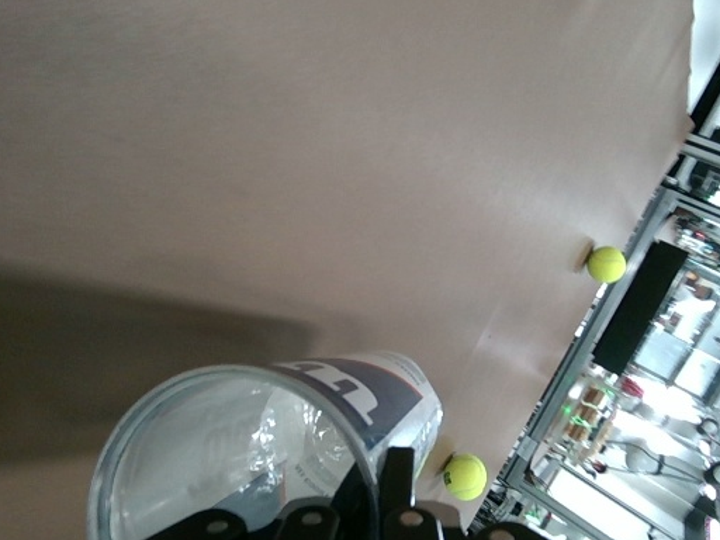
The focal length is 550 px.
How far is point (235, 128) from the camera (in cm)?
21.3
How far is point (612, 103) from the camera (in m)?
0.65
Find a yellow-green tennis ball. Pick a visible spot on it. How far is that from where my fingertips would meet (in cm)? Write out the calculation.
Where the fingertips would meet: pixel (382, 498), depth ≈ 16.4 cm
Yellow-green tennis ball: pixel (463, 473), depth ≈ 83.2 cm
Ahead = object depth - fingertip depth = 83.2 - 16.4 = 66.8 cm
Right of the fingertips ≈ 8.2 cm
Down from the fingertips ≈ 21.3 cm
Straight-line distance = √(ahead² + right² + down²) = √(66.8² + 8.2² + 21.3²) = 70.6 cm
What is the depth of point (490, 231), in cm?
50.6
